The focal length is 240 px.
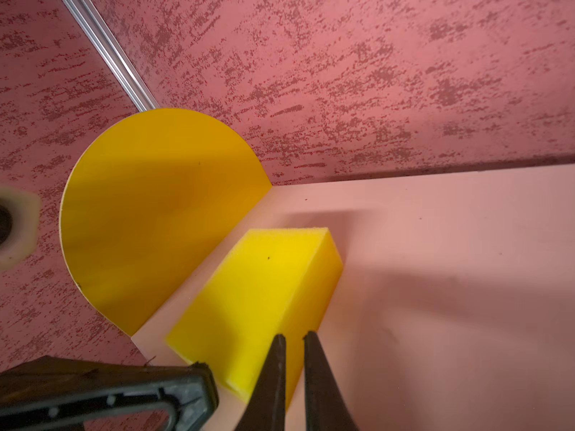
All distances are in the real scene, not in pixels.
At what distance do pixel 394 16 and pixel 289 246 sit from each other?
0.721 feet

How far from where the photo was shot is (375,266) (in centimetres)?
14.3

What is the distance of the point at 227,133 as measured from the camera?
0.264 m

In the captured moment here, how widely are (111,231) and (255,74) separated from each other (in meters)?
0.264

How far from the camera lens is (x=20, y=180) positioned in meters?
0.422

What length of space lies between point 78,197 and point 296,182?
0.311 meters

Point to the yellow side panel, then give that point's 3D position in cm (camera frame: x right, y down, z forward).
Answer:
(160, 216), at (-11.2, 0.0, 21.5)

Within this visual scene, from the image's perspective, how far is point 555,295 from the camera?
0.094 meters

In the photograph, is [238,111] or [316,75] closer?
[316,75]

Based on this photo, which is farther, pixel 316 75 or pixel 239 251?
pixel 316 75

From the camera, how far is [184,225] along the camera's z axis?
0.757 ft

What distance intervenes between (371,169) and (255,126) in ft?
0.664

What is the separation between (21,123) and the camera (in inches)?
16.52

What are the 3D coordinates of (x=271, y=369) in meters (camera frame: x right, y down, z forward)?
(-0.005, 0.044, 0.075)

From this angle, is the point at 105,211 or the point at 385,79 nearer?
the point at 105,211

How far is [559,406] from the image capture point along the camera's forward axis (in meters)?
0.074

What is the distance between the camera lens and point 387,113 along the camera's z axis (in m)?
0.270

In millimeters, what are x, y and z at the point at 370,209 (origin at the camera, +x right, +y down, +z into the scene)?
(64, -5, 185)
